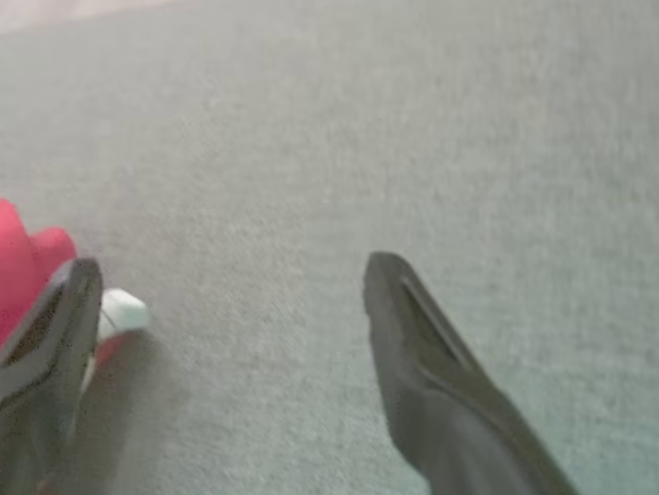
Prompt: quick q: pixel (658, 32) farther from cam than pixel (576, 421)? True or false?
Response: True

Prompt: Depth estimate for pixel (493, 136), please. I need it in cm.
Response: About 20.7 cm

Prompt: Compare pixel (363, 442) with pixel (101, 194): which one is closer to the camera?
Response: Pixel (363, 442)

